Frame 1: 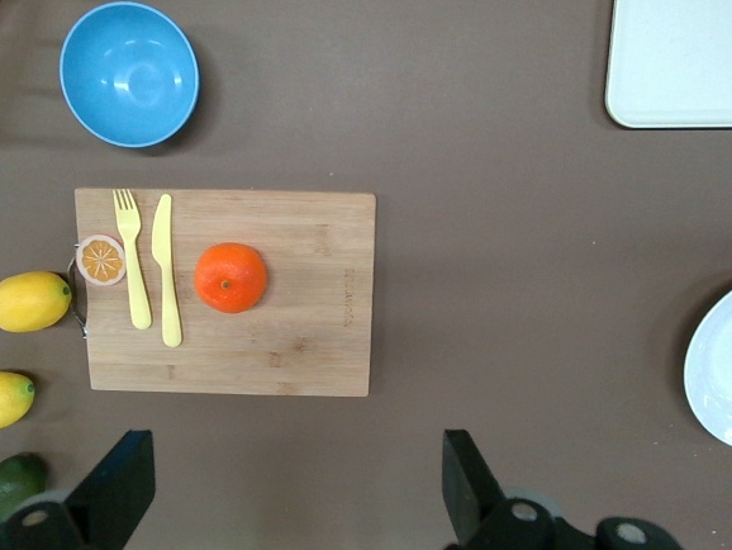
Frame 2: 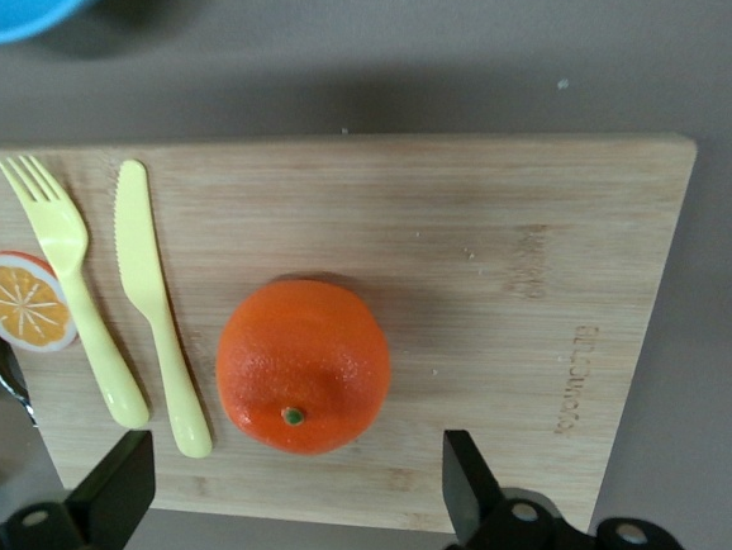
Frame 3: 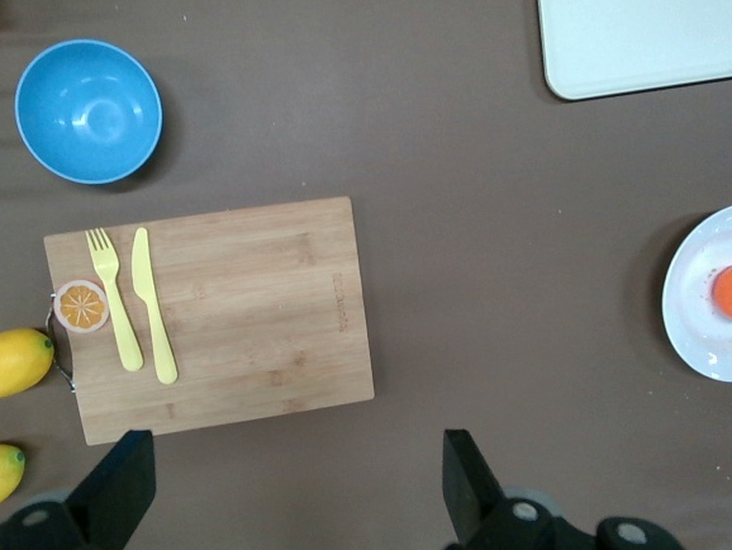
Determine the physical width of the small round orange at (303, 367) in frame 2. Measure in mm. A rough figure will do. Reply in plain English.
Around 73 millimeters across.
